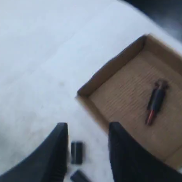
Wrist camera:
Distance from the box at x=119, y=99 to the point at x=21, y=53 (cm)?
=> About 19.9 cm
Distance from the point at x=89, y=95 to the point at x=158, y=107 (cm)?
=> About 10.5 cm
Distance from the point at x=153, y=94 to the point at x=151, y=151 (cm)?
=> About 8.0 cm
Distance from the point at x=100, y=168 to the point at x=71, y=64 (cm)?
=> About 17.1 cm
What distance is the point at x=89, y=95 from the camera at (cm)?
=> About 30.6 cm
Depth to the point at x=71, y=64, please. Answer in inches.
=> About 12.8 in
